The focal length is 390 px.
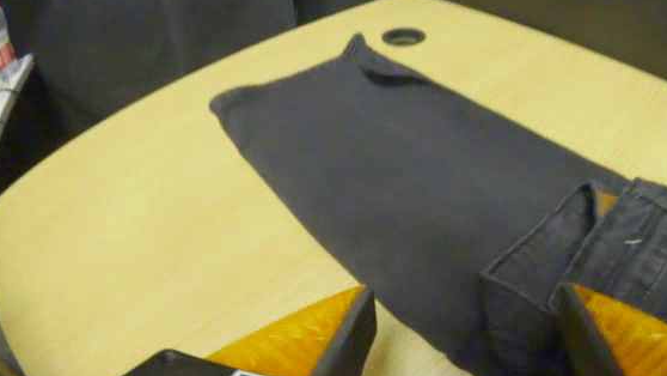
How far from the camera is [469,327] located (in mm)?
177

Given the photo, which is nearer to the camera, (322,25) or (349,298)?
(349,298)

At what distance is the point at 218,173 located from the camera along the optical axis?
0.31 meters

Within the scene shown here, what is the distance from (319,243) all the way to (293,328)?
0.12m

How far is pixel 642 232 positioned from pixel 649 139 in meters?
0.17

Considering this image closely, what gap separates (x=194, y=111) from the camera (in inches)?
15.35

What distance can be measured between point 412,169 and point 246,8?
841 millimetres

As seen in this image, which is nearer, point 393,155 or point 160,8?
point 393,155

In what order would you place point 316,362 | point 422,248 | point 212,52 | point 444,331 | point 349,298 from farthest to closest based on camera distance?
point 212,52 → point 422,248 → point 444,331 → point 349,298 → point 316,362

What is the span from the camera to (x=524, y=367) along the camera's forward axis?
146mm

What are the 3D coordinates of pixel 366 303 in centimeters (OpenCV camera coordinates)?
(1.0, 5.3, 15.1)

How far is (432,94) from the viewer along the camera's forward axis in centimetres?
32.5

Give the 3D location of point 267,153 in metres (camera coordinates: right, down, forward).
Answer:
(-0.055, -0.029, 0.311)

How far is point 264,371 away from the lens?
100mm

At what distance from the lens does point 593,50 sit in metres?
0.37

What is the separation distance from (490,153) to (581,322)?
0.18 meters

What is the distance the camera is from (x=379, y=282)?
21.2cm
